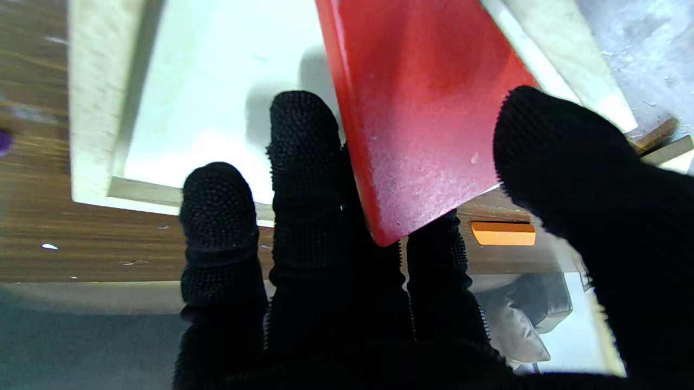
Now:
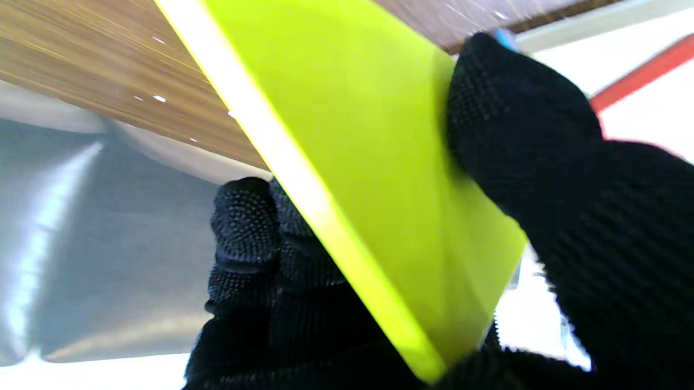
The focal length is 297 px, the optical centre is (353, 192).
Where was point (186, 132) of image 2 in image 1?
[53, 271]
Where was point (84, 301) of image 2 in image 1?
out of view
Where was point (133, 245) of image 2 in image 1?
out of view
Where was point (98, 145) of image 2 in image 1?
out of view
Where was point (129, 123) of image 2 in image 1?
[0, 279]
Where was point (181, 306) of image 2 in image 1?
out of view
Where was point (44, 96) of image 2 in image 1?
out of view
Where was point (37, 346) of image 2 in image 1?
out of view
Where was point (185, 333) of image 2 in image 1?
out of view
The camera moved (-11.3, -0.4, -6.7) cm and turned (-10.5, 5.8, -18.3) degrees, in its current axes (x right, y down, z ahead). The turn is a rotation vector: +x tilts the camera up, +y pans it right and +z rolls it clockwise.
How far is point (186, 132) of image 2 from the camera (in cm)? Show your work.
Match in image 1: (53, 271)
Lens distortion: small
With the camera's turn undone = (53, 271) rotated by (10.5, -5.8, 18.3) degrees = (-16, 108)
Shift in x = -16 − 186 = -202 px
Pixels from centre = -16 − 353 = -369 px
Depth = (focal length × move right − pixels from centre × move ahead) / shift = (297 × (-11.3) − (-369) × (-6.7)) / (-202) = (-3356.1 − 2472.3) / (-202) = -5828.4 / (-202) = 28.9 cm
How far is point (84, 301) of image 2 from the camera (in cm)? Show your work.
Match in image 1: out of view, so can't triangulate
Estimated depth ≈ 29.3 cm
